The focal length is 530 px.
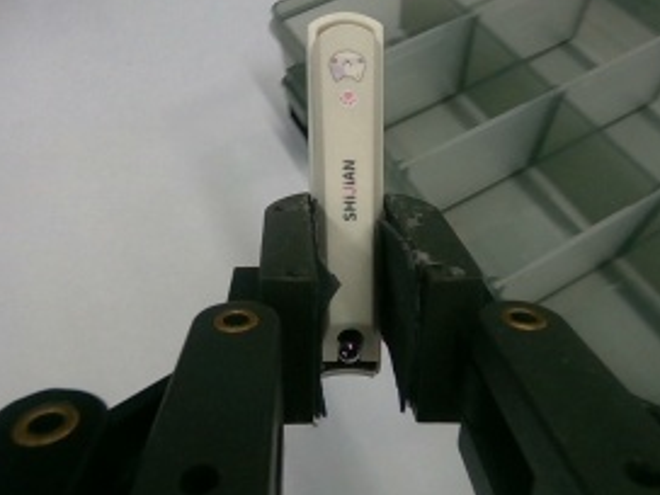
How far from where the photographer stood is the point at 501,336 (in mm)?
67

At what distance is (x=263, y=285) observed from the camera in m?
0.074

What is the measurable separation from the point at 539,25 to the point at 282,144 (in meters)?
0.119

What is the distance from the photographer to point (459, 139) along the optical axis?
17.2 cm

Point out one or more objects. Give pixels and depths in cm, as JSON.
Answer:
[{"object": "box", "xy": [585, 168], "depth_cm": 18.6}, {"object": "slim cream-white stick", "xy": [345, 144], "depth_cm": 8.9}]

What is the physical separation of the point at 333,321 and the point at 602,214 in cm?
13.6

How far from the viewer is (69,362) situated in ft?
0.615

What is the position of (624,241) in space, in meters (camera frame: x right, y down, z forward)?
(0.098, -0.002, 0.179)

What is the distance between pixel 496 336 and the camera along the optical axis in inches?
2.65

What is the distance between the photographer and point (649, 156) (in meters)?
0.212

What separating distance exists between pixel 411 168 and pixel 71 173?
0.155 meters

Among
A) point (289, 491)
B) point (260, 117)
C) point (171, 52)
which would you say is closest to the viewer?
point (289, 491)

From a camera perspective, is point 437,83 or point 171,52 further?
point 171,52

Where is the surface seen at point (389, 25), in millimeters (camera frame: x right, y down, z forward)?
(26, -100, 239)

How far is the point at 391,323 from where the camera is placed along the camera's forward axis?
9.0 centimetres

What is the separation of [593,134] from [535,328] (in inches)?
5.11

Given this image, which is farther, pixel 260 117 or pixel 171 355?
pixel 260 117

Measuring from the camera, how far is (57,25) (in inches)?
11.30
